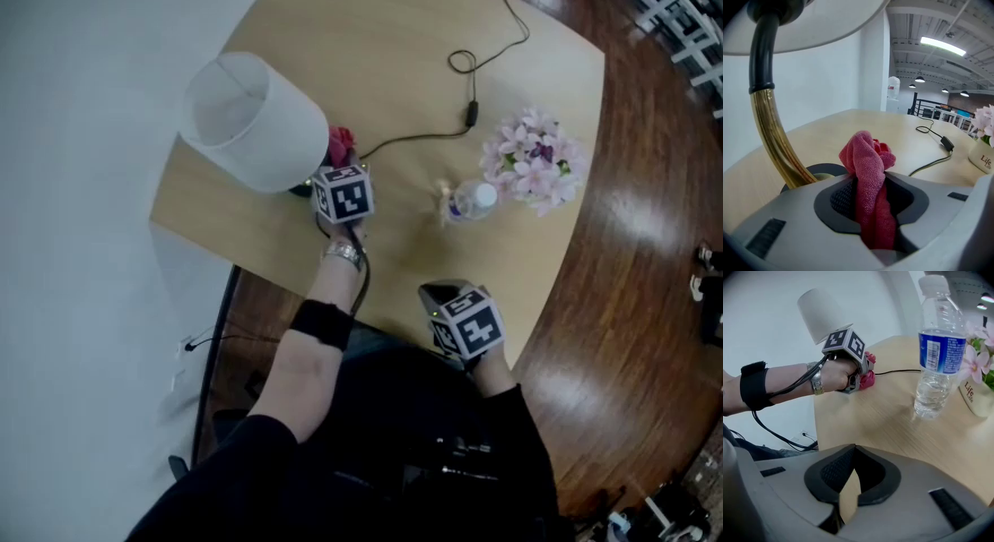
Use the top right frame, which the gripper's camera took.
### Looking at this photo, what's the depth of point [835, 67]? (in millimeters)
The camera is 514 mm from point [835, 67].

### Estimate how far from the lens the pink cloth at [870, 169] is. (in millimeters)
I'd estimate 86 mm.

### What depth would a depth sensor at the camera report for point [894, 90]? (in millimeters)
Around 1408 mm.

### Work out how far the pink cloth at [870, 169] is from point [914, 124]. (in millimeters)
Just about 447 mm.

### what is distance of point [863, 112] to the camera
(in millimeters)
It's roughly 648 mm from the lens.

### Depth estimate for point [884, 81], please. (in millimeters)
The depth is 937 mm.

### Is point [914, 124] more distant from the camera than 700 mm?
no

